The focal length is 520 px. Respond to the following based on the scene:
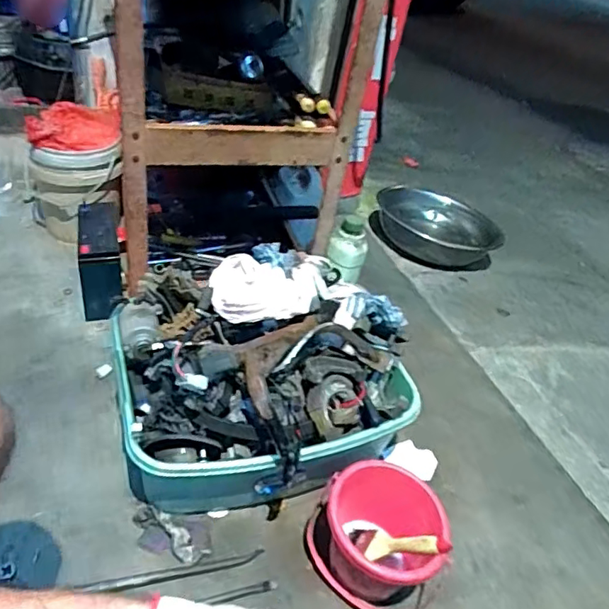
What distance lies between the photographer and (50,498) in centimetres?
77.4

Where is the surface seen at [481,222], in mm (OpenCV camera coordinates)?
(543, -257, 1626)

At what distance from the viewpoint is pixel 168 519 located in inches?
30.04

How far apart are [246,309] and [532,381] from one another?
769mm

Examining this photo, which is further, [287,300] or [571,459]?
[571,459]

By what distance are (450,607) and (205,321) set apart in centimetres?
51.1

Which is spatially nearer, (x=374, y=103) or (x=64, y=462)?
(x=64, y=462)

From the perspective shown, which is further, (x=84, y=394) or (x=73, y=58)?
(x=73, y=58)

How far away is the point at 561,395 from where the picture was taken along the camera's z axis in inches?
46.89

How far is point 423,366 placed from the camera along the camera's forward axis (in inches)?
42.18

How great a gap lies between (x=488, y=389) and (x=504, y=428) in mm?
96

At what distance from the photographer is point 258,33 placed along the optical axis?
1.070m

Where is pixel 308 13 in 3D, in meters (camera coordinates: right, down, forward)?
(0.011, -0.775, 1.306)

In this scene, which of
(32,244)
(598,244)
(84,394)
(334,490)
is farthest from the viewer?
(598,244)

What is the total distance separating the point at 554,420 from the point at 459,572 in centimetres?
43.9

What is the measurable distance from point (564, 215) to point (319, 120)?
1.983m

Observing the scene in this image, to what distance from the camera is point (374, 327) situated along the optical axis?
0.836 metres

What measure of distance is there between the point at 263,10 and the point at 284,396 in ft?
3.033

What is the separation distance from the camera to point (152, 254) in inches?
39.59

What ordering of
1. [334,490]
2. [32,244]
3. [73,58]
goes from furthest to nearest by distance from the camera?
[73,58], [32,244], [334,490]

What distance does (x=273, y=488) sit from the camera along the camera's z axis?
773 millimetres

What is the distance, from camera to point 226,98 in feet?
2.888

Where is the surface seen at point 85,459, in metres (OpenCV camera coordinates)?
(-0.352, 0.246, 0.824)
